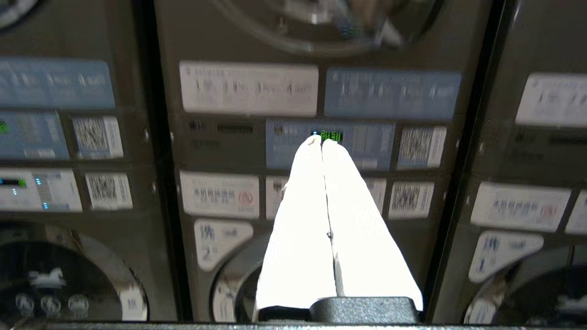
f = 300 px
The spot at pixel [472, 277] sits 788 millimeters from the camera.
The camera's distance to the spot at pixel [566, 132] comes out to 632 millimeters.
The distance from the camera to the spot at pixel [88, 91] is 637 millimeters.
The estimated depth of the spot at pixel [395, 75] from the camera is 614 millimeters.
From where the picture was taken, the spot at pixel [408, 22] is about 582 millimeters away.
